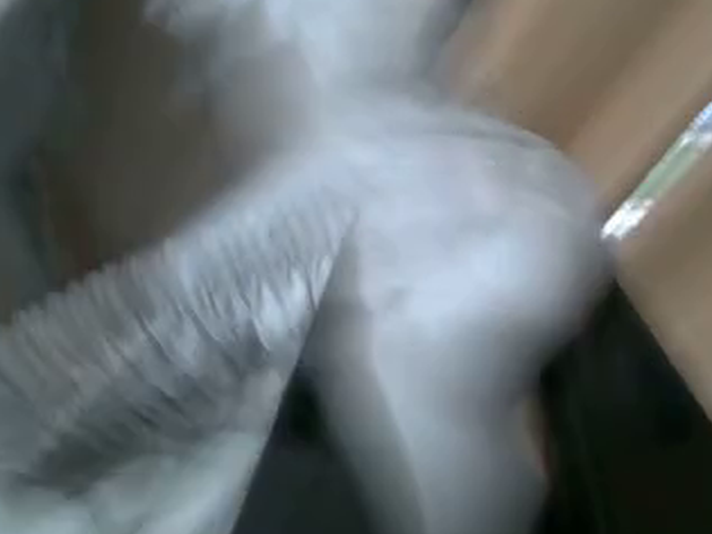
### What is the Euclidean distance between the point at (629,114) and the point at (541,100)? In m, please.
about 0.099 metres

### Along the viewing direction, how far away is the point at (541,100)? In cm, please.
about 71.8 centimetres

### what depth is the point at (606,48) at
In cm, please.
about 63.7 centimetres

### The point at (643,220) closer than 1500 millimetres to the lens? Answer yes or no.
yes

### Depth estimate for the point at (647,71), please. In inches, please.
about 24.4 inches

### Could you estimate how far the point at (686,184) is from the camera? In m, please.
about 0.630 metres

